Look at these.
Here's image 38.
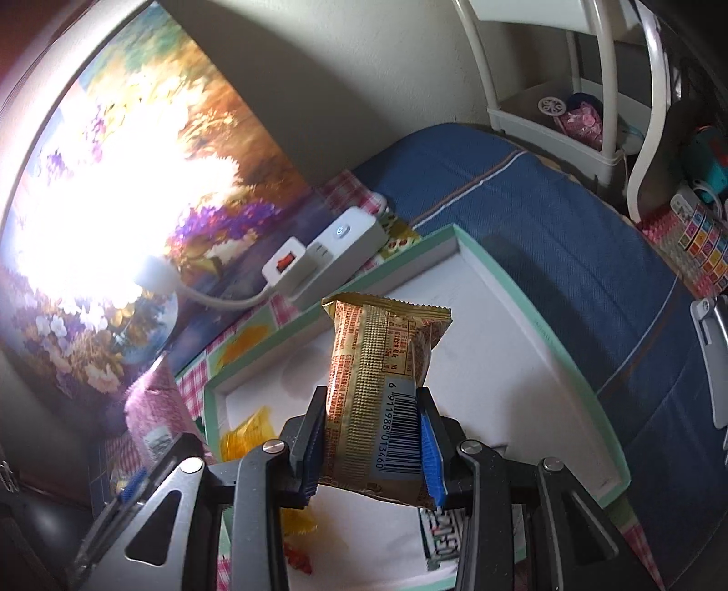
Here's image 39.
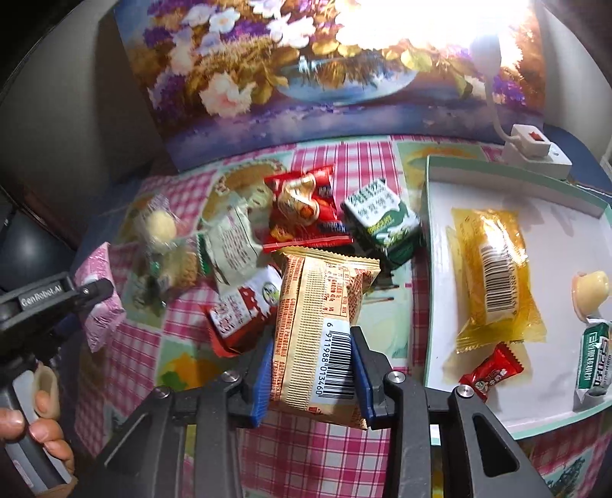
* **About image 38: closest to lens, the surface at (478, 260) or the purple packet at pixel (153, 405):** The purple packet at pixel (153, 405)
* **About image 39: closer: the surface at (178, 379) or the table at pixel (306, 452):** The table at pixel (306, 452)
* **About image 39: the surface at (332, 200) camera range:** 20.7 cm
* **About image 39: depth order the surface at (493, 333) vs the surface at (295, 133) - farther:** The surface at (295, 133)
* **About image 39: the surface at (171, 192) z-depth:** 33.2 cm
